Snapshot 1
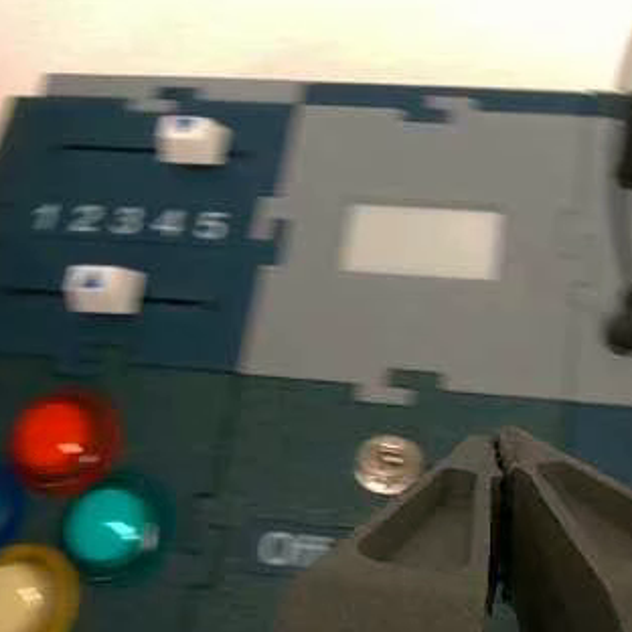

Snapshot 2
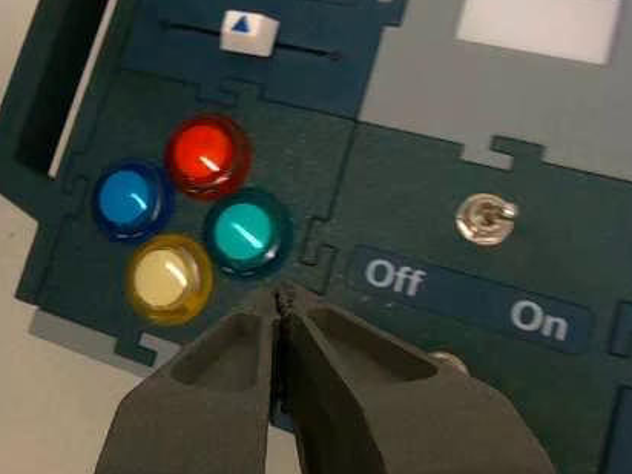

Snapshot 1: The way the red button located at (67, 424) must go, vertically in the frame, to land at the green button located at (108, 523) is down.
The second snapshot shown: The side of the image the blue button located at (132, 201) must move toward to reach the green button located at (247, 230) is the right.
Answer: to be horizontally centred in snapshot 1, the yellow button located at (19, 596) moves right.
